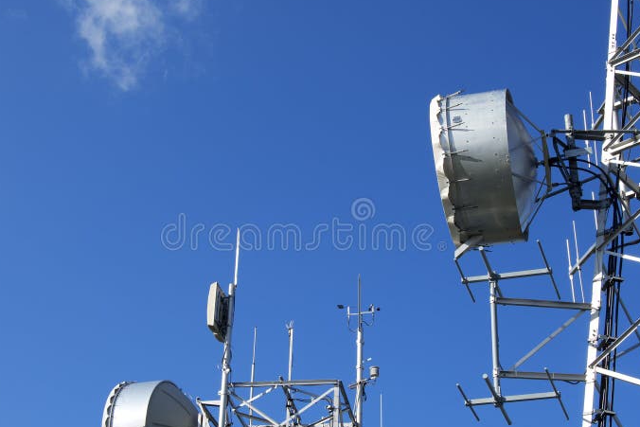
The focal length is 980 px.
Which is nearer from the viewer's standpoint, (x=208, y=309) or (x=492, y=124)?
(x=492, y=124)

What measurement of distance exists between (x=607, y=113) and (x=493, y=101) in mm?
2945

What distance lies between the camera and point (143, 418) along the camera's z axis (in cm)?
2816

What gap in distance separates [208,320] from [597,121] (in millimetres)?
12467

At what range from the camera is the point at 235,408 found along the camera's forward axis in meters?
29.0

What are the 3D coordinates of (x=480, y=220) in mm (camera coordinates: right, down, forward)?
(3319, 138, 20416)

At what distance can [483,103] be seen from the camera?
809 inches

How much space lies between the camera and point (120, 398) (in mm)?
28932

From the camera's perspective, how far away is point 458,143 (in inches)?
791

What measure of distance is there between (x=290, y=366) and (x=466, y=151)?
18.5m

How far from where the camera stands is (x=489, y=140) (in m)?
19.9

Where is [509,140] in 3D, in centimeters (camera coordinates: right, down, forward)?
(385, -148, 2005)

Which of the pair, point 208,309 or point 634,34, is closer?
point 634,34

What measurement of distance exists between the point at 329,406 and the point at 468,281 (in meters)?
10.7

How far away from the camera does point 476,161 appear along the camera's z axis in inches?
784

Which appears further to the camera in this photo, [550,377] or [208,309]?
[208,309]

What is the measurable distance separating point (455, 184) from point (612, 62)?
4.93 m

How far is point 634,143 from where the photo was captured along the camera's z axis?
65.3ft

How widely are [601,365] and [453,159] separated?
501 cm

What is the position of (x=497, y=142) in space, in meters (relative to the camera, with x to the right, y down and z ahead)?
(3.57, -1.43, 19.87)

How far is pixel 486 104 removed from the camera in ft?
67.3
